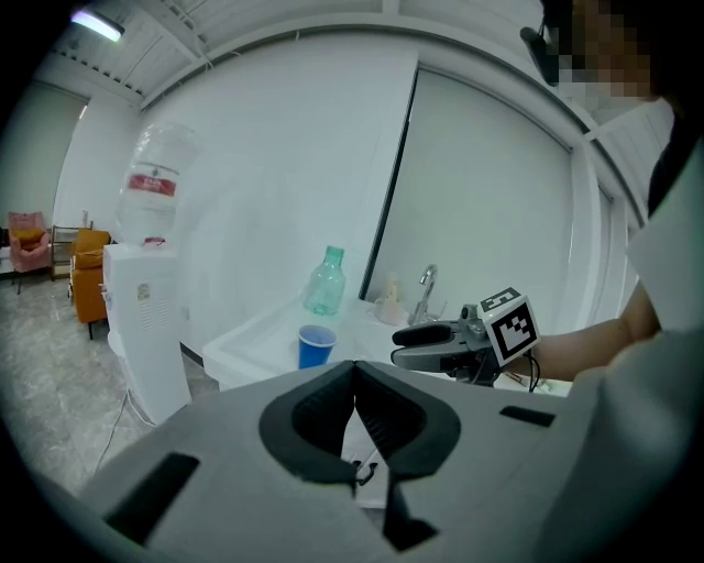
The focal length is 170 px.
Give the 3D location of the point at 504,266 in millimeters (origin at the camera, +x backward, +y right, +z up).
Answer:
(-761, 866, 82)

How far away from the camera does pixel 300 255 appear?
0.72 metres

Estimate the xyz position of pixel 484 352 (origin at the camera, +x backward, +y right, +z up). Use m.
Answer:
(-0.158, 0.155, -0.085)

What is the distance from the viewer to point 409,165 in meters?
0.75

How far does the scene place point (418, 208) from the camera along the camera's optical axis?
76.9 centimetres

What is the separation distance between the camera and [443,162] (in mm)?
732

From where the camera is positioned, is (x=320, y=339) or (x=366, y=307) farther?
(x=366, y=307)

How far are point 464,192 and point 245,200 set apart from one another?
1.15m

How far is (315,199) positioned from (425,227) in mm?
544

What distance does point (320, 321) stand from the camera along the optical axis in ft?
1.71

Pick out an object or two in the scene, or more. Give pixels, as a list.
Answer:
- water dispenser (149, 319)

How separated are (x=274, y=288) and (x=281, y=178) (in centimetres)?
53.1

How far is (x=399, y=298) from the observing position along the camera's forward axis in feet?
2.12

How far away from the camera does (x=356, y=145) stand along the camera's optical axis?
2.076 feet

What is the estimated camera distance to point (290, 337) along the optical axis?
1.269 feet

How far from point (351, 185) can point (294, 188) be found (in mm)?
265

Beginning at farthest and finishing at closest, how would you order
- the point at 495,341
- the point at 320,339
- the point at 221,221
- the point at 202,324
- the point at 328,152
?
the point at 202,324 → the point at 221,221 → the point at 328,152 → the point at 320,339 → the point at 495,341

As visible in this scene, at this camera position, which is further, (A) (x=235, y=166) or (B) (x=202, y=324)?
(B) (x=202, y=324)
